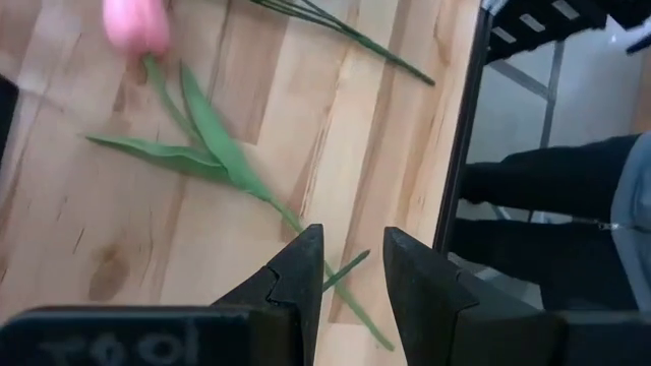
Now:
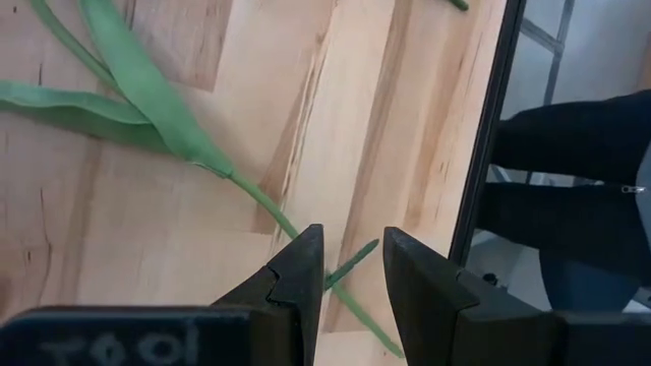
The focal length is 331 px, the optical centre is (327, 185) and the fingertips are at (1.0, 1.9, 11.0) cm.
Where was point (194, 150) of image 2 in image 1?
[247, 183]
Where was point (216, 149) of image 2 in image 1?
[260, 182]
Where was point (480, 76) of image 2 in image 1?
[448, 131]
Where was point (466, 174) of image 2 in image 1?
[439, 207]
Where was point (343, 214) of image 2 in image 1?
[344, 230]
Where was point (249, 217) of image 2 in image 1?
[278, 231]
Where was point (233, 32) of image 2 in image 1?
[270, 106]
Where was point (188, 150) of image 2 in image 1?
[244, 183]
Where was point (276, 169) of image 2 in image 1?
[296, 197]
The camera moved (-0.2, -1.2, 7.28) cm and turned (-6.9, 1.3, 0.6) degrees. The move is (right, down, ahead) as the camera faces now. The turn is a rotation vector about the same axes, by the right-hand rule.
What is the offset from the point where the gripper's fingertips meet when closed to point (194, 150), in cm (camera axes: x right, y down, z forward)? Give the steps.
Same point in image 1: (247, 183)
Lens distortion: small
With the camera's turn undone = (247, 183) rotated by (6.9, -1.3, -0.6) degrees = (238, 144)
Shift in x = 238 - 194 = 44 px
Pixels from centre = 238 - 327 = -89 px
Depth = (focal length * move right - pixels from centre * move ahead) / shift = (331 * (-0.2) - (-89) * 7.28) / 44 = (-66.2 - (-647.92)) / 44 = 581.72 / 44 = 13.2 cm
Right of the camera = (x - centre x) * depth / focal length = (194 - 327) * 13.2 / 331 = -5.3 cm
Down from the camera = (y - centre y) * depth / focal length = (150 - 185) * 13.2 / 331 = -1.4 cm
Offset = (right, down, depth) - fingertips = (-5.3, -1.4, 13.2) - (1.0, 1.9, 11.0) = (-6.3, -3.3, 2.2) cm
Between the fingers? no
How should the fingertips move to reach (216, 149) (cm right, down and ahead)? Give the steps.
Same point in image 1: (260, 182)
Lens distortion: small
With the camera's turn undone = (260, 182) rotated by (6.9, -1.3, -0.6) degrees = (251, 143)
Shift in x = 251 - 216 = 35 px
Pixels from centre = 251 - 327 = -76 px
Depth = (focal length * move right - pixels from centre * move ahead) / shift = (331 * (-0.2) - (-76) * 7.28) / 35 = (-66.2 - (-553.28)) / 35 = 487.08 / 35 = 13.9 cm
Right of the camera = (x - centre x) * depth / focal length = (216 - 327) * 13.9 / 331 = -4.7 cm
Down from the camera = (y - centre y) * depth / focal length = (149 - 185) * 13.9 / 331 = -1.5 cm
Offset = (right, down, depth) - fingertips = (-4.7, -1.5, 13.9) - (1.0, 1.9, 11.0) = (-5.7, -3.4, 2.9) cm
Between the fingers? no
